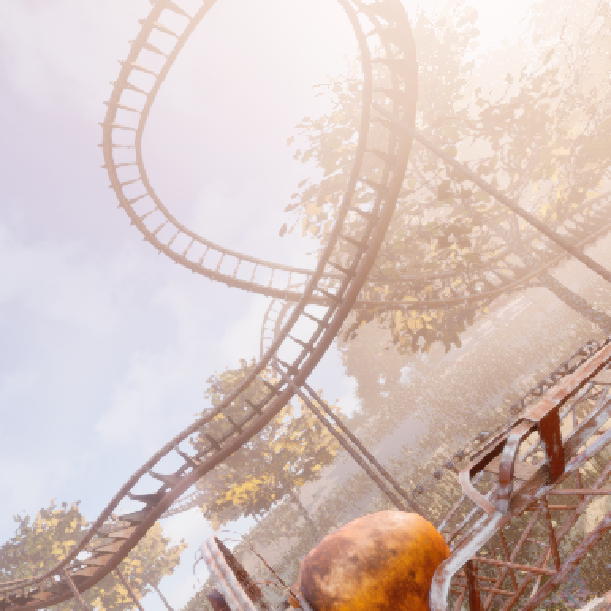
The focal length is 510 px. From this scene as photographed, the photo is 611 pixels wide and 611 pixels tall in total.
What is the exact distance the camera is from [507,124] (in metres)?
20.7

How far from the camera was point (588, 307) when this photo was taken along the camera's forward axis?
80.8 feet

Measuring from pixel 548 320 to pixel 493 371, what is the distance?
23.8ft

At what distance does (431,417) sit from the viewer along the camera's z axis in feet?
160

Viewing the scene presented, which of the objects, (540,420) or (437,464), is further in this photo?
(437,464)

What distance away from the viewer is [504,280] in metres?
26.1

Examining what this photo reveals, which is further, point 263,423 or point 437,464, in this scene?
point 437,464

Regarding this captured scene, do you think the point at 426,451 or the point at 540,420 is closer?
the point at 540,420

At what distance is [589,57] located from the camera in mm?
24420

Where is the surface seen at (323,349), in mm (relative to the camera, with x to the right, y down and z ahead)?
(498, 1438, 16175)

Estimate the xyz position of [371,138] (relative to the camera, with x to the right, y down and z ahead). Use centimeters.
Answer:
(289, -772, 2573)

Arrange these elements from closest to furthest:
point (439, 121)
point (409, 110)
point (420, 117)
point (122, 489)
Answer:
1. point (122, 489)
2. point (409, 110)
3. point (439, 121)
4. point (420, 117)

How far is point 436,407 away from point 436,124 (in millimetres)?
39836

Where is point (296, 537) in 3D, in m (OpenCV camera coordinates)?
(-0.91, 22.61, 47.23)

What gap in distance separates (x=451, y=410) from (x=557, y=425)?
45927mm

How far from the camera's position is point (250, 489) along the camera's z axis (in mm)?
32388

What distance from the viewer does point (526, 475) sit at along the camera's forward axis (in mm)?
1319

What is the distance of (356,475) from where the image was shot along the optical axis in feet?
171

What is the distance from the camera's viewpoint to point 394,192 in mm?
16044

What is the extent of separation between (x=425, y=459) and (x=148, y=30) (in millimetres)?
34871

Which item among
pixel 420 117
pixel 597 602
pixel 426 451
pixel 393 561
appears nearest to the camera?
pixel 393 561

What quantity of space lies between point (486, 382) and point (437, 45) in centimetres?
2911

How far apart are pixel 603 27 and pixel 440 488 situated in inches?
951
